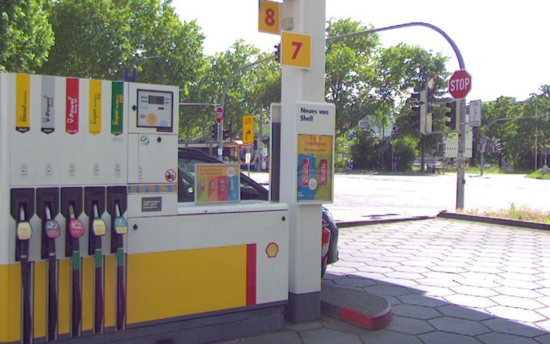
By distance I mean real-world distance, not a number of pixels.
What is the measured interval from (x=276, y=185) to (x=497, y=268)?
407 cm

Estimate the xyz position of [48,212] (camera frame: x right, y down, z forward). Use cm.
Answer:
(-150, 26, 360)

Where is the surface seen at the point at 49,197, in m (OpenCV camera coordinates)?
(-1.49, 0.16, 3.59)

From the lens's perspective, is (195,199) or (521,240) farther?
(521,240)

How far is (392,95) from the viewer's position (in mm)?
75040

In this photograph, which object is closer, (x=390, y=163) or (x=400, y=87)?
(x=390, y=163)

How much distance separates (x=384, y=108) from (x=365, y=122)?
3139mm

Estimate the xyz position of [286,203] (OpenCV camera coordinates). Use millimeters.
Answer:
(89, 269, 5138)

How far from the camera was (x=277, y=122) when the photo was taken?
5.19 m

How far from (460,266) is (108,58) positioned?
4885cm

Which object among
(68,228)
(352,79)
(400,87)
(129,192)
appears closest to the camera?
(68,228)

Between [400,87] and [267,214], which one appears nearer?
[267,214]

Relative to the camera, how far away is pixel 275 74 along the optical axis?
511 cm

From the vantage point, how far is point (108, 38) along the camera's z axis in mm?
50436

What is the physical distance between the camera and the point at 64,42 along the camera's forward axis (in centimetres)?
5223

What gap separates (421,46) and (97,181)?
2730 inches

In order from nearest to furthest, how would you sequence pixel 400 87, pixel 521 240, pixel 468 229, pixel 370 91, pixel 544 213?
pixel 521 240 → pixel 468 229 → pixel 544 213 → pixel 370 91 → pixel 400 87

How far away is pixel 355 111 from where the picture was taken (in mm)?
67796

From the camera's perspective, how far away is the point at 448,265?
7853mm

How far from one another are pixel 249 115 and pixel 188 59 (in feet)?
135

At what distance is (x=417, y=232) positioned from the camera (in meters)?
11.5

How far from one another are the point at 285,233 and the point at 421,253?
4418mm

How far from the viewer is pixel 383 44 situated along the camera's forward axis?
7050 cm
